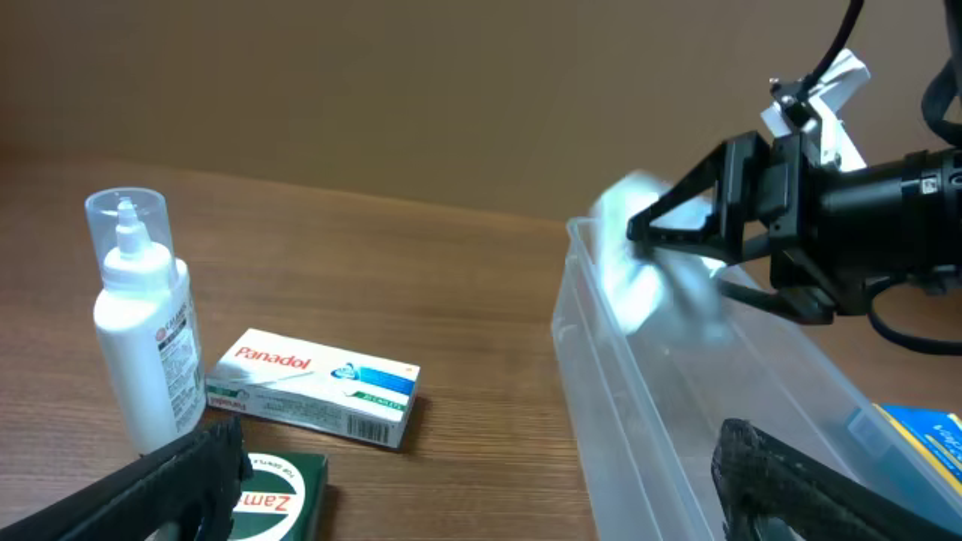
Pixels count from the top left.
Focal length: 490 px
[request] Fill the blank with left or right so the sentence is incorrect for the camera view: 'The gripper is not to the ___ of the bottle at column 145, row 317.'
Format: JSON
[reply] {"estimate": "right"}
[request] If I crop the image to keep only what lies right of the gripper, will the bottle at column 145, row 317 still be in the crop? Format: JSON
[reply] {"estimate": "no"}
